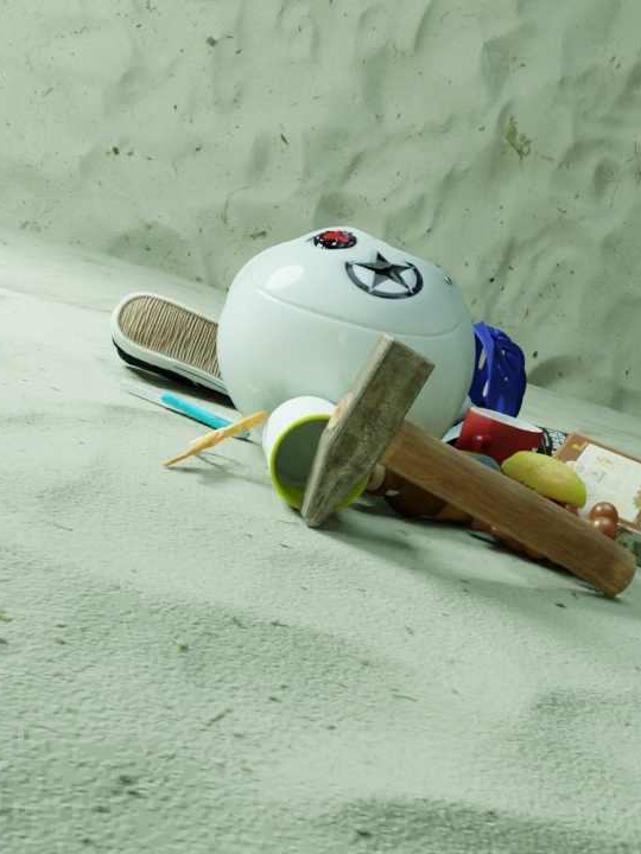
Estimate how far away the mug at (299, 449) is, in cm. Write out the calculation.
Opposite edges: (289, 400), (339, 509)
Actual size ~ 10.2 cm
Apparent size = sqrt((339 - 289)**2 + (509 - 400)**2) = 120 px
Focal length ~ 1090 px
Depth = focal length * actual size / apparent size = 1090 * 10.2 / 120 = 92.7 cm
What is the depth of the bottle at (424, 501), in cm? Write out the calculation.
Opposite edges: (367, 492), (499, 468)
Actual size ~ 12.3 cm
Apparent size = sqrt((499 - 367)**2 + (492 - 468)**2) = 134 px
Depth = focal length * actual size / apparent size = 1090 * 12.3 / 134 = 100.1 cm
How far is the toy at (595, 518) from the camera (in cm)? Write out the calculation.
Opposite edges: (476, 535), (619, 516)
Actual size ~ 13.2 cm
Apparent size = sqrt((619 - 476)**2 + (535 - 516)**2) = 144 px
Depth = focal length * actual size / apparent size = 1090 * 13.2 / 144 = 99.9 cm
